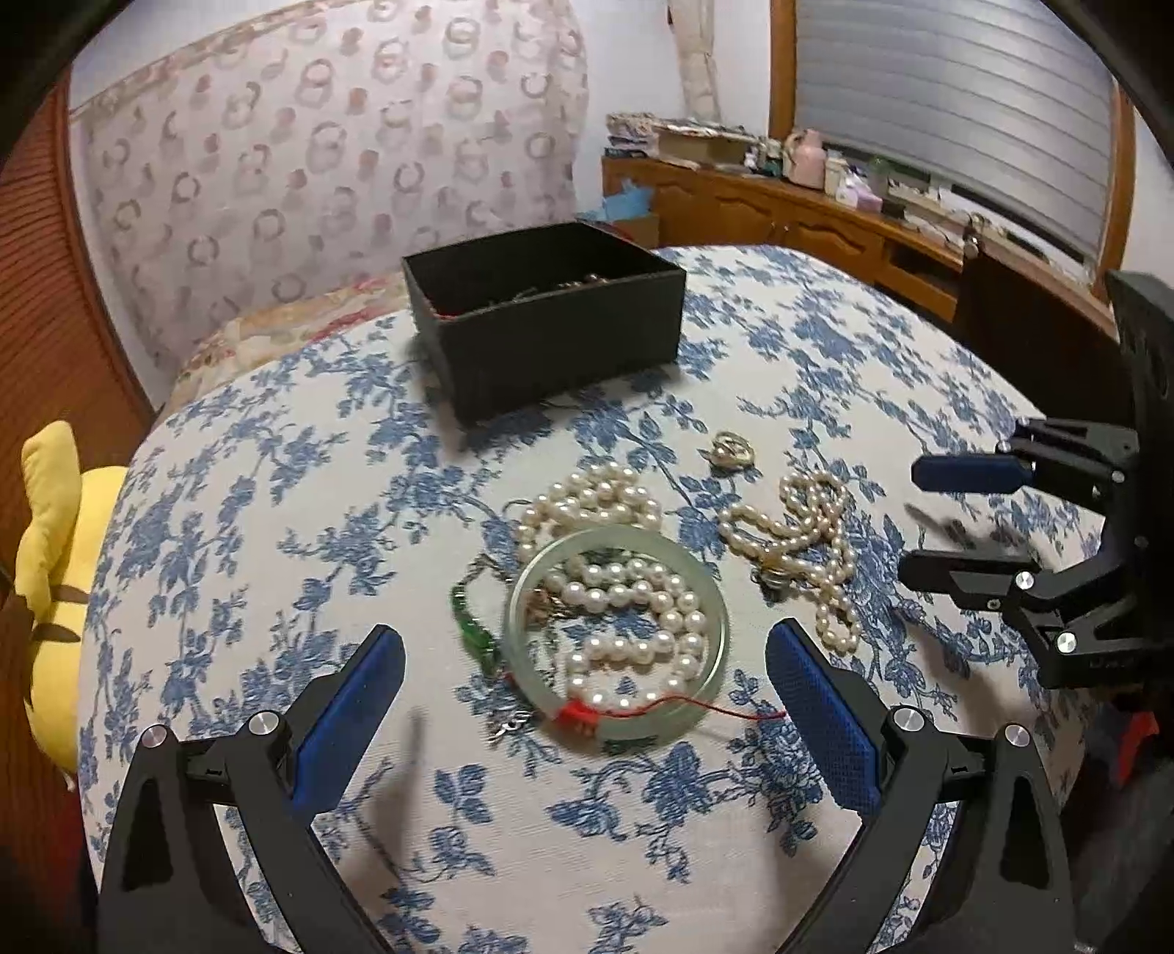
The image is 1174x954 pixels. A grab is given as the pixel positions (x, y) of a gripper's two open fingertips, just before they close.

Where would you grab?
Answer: [[482, 592], [743, 584]]

